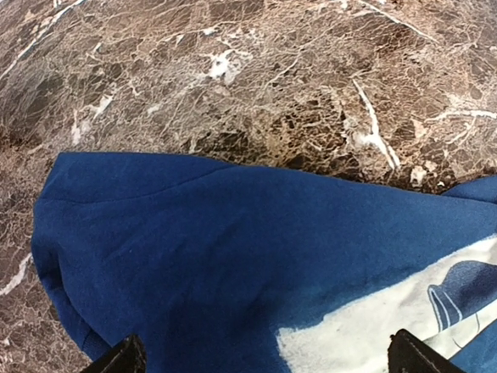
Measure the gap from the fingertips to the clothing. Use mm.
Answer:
45
